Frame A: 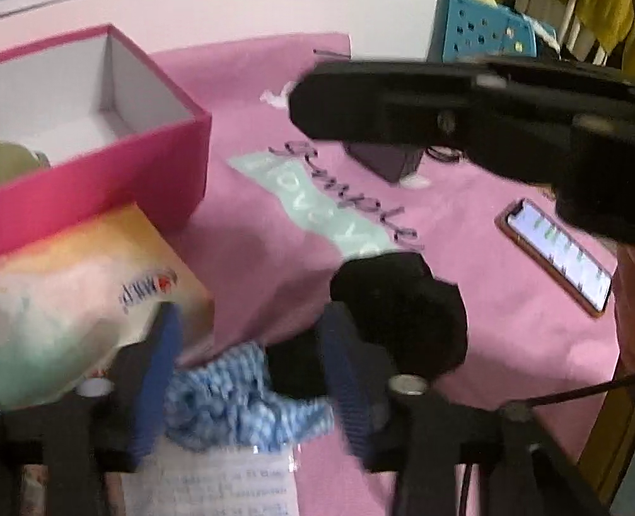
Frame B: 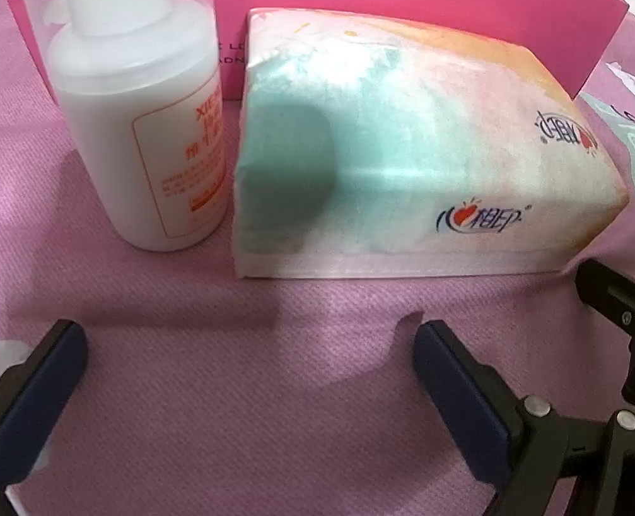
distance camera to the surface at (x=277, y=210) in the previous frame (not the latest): 11.8 inches
